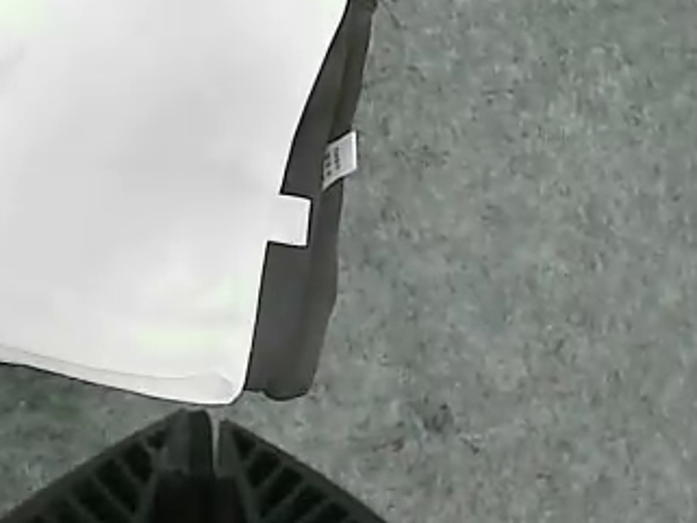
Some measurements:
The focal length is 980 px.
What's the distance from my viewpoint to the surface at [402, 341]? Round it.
37 centimetres
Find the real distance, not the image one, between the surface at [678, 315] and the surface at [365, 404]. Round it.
16 centimetres
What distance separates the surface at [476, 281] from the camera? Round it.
39 centimetres
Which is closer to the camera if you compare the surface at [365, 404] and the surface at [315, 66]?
The surface at [315, 66]
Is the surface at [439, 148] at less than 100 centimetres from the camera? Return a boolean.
True
